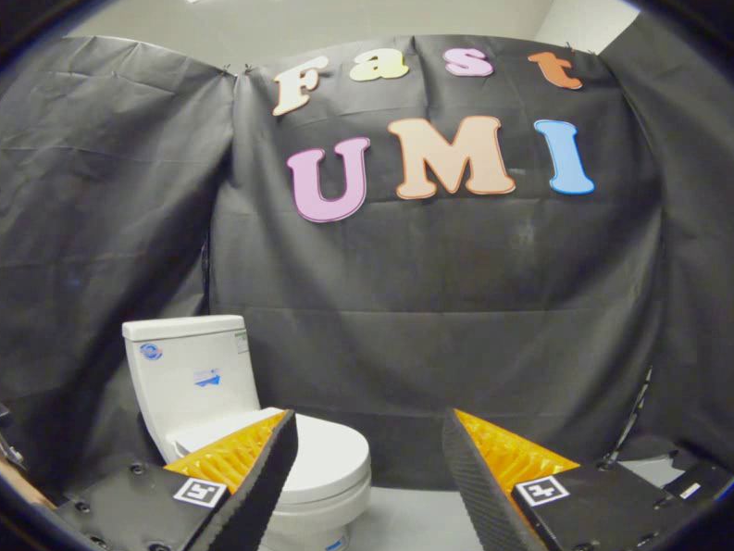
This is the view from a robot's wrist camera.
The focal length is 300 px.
depth from camera for the spot at (364,232) Answer: 885 millimetres
Distance of the spot at (123,356) from the lens? Answer: 728 millimetres
am i right that the spot at (226,93) is further from camera than the spot at (508,290) Answer: yes
What's the distance from my viewpoint to the spot at (461,155)? Answer: 774 millimetres
